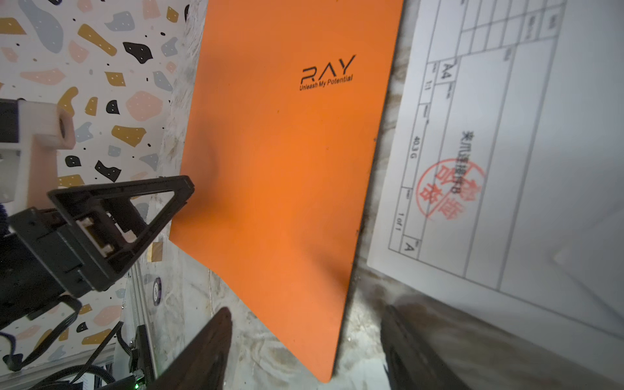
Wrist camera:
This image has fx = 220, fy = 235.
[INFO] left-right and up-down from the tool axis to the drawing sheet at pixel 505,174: 2.6 inches to the right, 2.4 inches up.
